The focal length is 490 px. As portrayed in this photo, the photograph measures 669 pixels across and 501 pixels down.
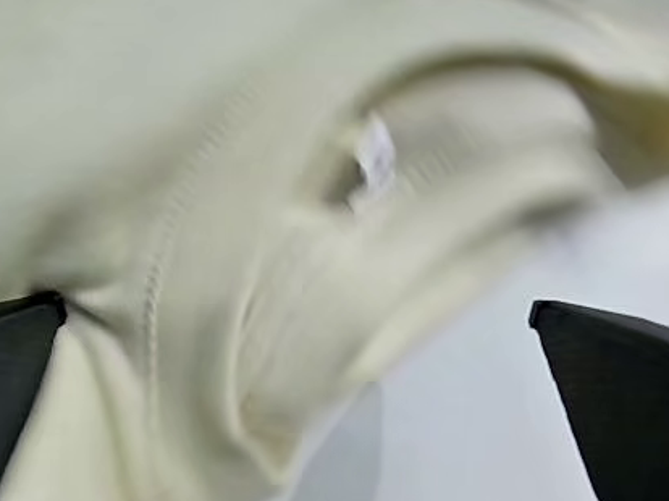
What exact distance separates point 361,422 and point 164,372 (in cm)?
5.2

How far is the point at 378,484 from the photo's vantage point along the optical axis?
4.63 inches

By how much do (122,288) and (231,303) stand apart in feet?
0.068

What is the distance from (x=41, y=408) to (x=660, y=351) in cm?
9.9

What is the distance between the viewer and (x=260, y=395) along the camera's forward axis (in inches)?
3.62

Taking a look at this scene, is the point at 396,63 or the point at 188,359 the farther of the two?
the point at 396,63

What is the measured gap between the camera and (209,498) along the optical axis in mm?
88

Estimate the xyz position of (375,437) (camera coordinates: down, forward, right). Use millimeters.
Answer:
(46, 119, 10)

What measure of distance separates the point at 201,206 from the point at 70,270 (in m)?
0.027

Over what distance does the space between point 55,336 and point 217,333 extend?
0.030 meters

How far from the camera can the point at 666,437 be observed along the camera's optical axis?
67mm

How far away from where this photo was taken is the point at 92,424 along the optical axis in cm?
8.5

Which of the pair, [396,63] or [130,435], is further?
[396,63]

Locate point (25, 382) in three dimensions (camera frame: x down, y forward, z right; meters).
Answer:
(0.023, 0.080, -0.053)

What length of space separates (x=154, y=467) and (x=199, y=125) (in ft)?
0.217

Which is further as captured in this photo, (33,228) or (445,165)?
(445,165)

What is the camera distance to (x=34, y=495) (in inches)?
3.12

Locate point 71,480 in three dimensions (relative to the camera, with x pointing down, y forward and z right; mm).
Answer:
(41, 82, -46)

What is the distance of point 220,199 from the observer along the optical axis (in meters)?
0.094

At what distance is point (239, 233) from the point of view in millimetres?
92

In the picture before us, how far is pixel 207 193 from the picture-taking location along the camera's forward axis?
3.72 inches
